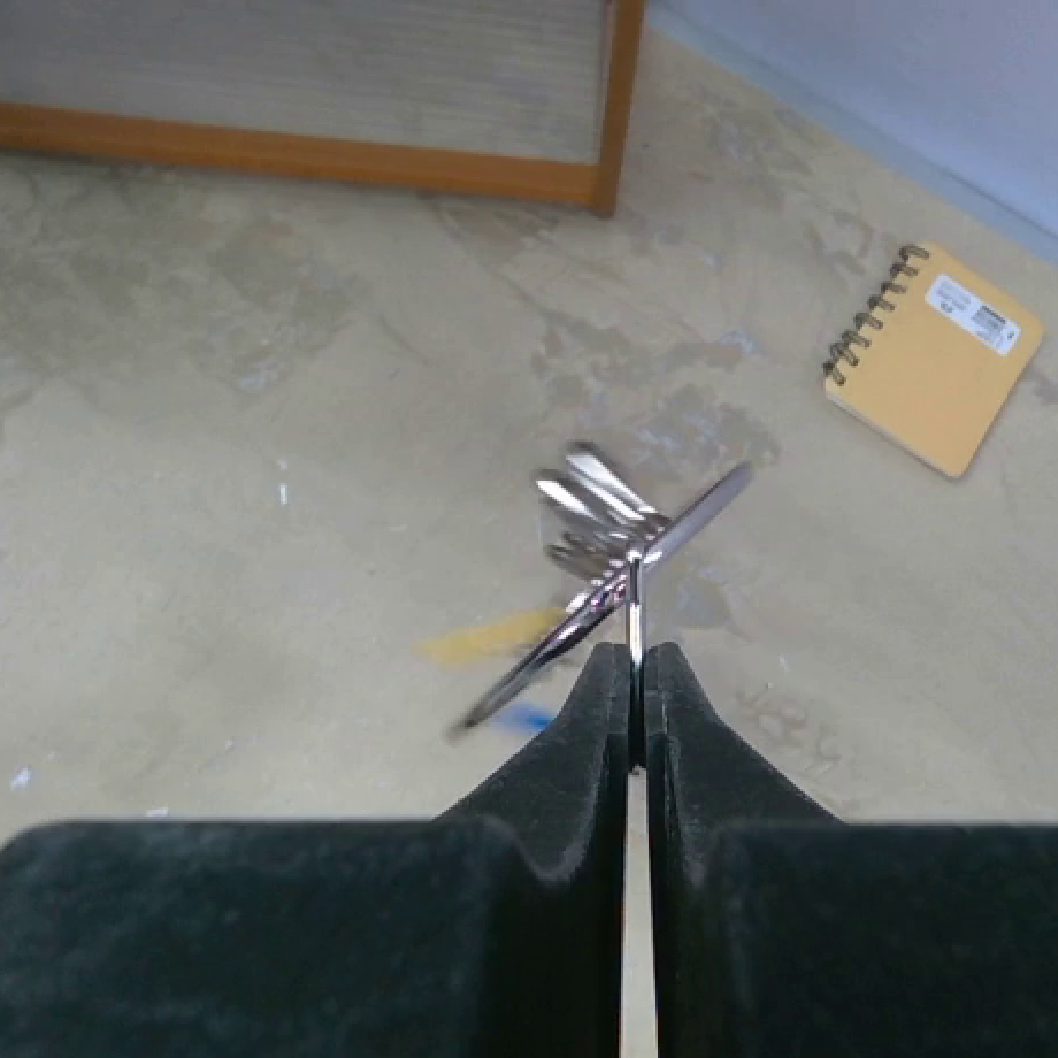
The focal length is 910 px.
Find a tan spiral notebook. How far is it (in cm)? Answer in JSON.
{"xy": [939, 346], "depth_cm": 44.8}
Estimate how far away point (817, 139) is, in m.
0.48
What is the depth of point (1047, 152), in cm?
47.5
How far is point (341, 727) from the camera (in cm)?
37.6
